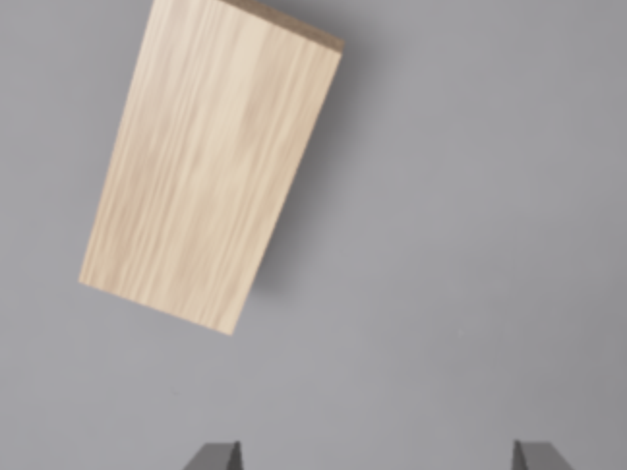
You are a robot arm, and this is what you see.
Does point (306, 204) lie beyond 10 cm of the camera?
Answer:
yep
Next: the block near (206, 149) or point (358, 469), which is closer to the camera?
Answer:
the block near (206, 149)
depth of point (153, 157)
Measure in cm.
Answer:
23.6 cm
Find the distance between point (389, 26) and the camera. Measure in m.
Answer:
0.252 m
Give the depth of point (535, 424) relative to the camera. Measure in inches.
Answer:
12.5 in
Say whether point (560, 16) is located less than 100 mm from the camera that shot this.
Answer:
nope
